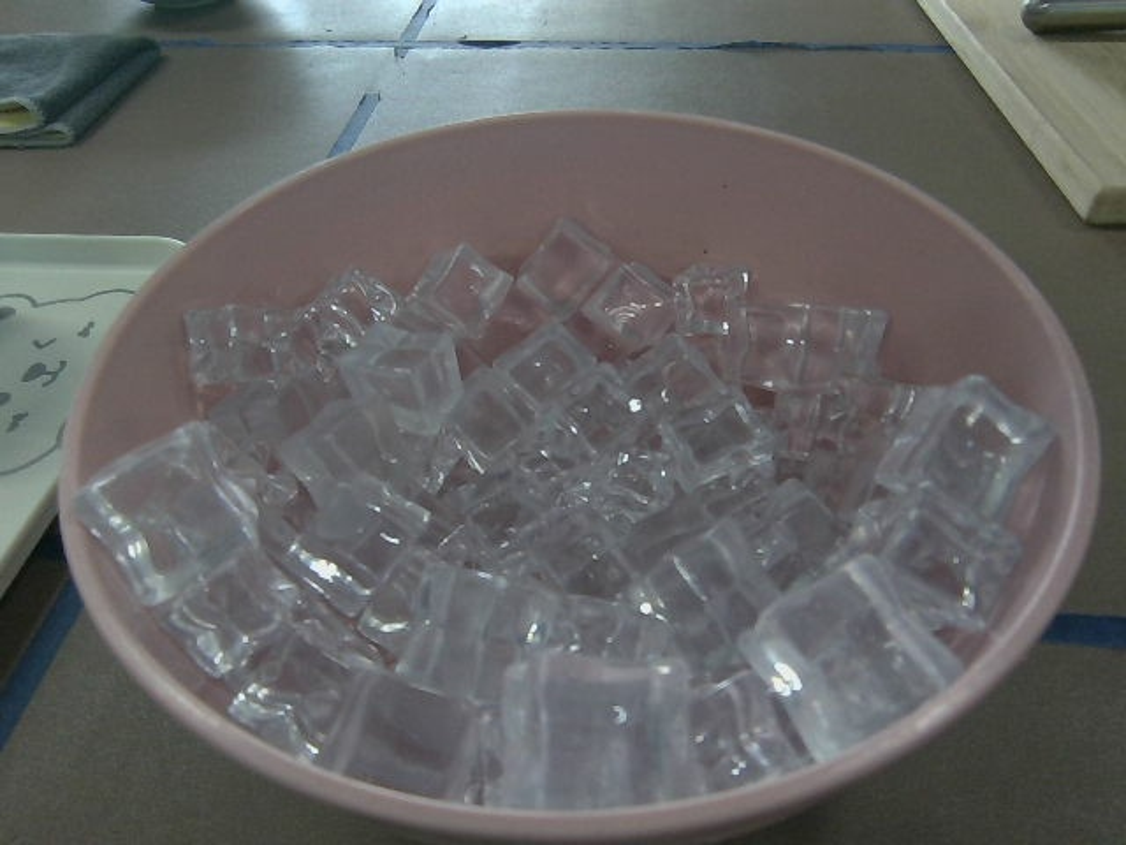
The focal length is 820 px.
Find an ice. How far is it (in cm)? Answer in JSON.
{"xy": [847, 659], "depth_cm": 13.3}
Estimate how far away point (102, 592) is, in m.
0.13
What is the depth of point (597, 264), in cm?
25.0
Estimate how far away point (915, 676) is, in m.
0.13
